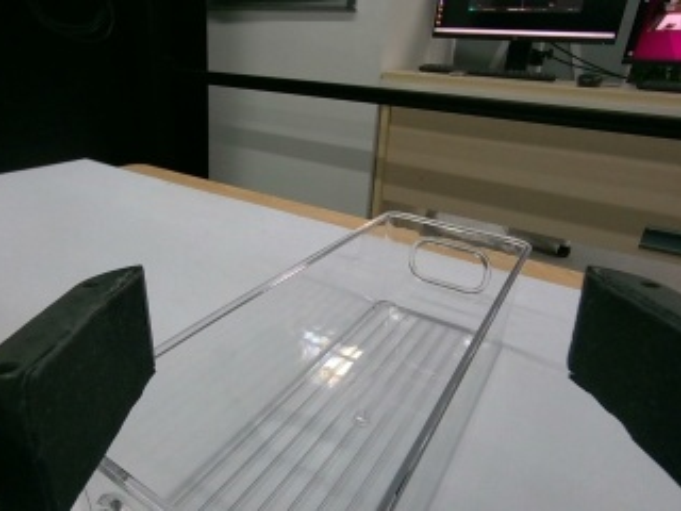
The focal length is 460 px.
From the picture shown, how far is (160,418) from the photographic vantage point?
6.98 inches

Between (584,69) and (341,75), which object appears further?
(584,69)

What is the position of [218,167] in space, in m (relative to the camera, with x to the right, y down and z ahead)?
(-0.513, -0.370, 1.913)

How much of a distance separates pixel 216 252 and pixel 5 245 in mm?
189

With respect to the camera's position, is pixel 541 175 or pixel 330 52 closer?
pixel 541 175

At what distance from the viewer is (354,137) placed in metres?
1.570

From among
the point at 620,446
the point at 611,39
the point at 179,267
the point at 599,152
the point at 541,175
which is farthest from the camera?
the point at 611,39

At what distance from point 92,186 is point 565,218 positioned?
1.241 metres

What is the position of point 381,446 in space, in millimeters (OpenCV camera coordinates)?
(20, 93, 227)

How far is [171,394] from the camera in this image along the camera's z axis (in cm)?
17.8

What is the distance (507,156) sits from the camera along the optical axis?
4.514 feet

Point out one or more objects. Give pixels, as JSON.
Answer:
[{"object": "clear plastic tray", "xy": [369, 373]}]

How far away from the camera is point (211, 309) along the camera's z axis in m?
0.330

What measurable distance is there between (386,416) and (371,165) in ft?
4.562

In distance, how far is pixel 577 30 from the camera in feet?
4.935

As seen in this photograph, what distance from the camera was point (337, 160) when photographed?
1.634 m

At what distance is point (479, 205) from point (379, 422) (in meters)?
1.319

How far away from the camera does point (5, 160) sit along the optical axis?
125.5cm
